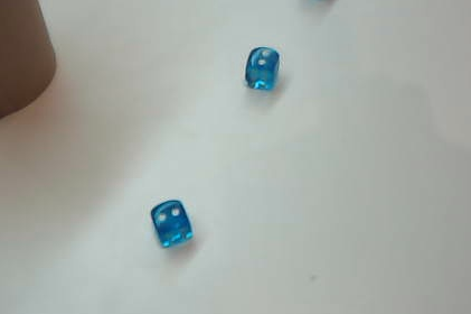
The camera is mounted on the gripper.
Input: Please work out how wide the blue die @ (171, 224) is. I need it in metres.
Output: approximately 0.011 m
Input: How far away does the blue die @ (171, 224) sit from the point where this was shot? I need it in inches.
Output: approximately 6.5 in
